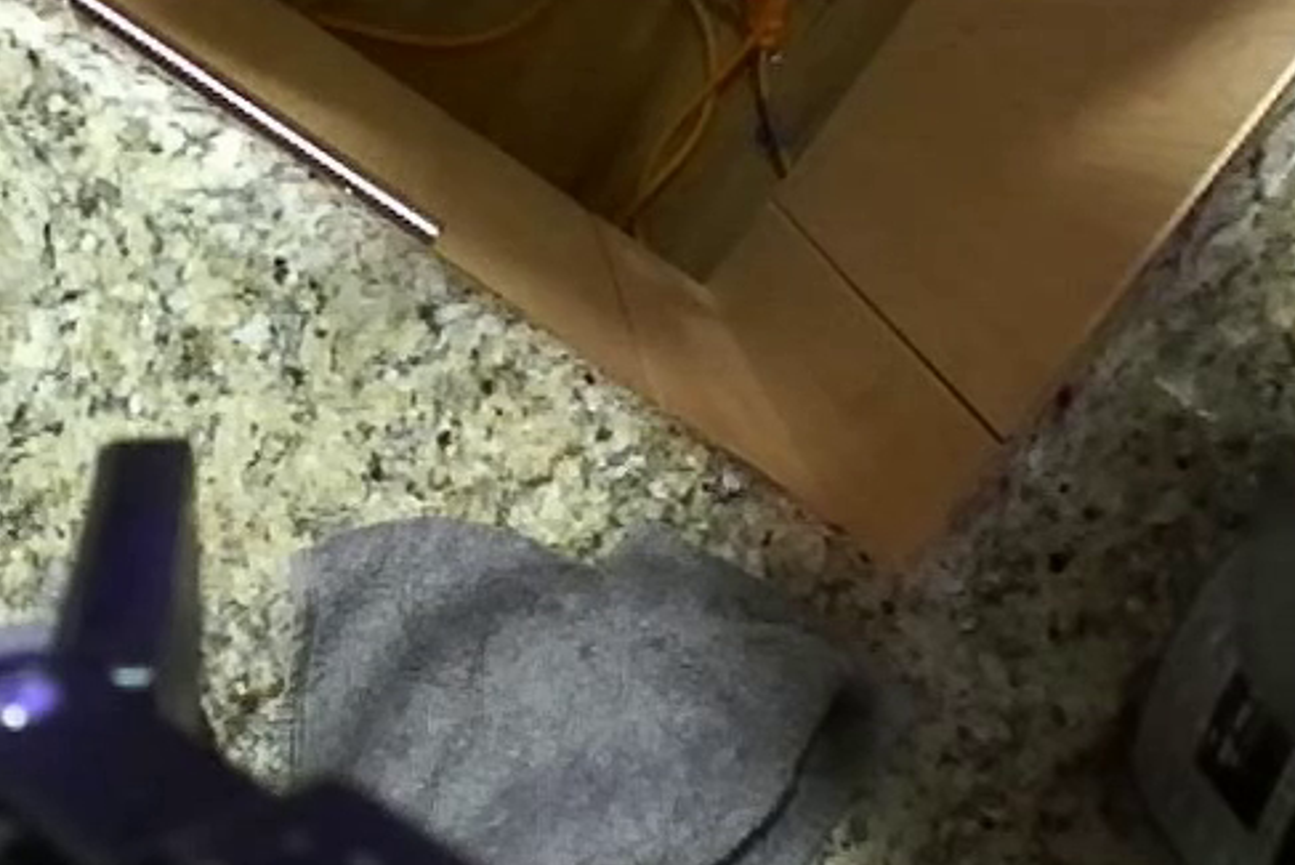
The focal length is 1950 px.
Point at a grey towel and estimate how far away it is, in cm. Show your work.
Pixel: (591, 717)
Edges: (309, 549), (820, 843)
Size in the image = sqrt((820 - 309)^2 + (843 - 549)^2) = 590 px
Physical size: about 21.2 cm
Distance from the camera = focal length * physical size / size in the image = 1950 * 21.2 / 590 = 70.1 cm
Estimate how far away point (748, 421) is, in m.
0.836
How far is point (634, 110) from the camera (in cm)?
155.0
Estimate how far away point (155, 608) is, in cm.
12.9
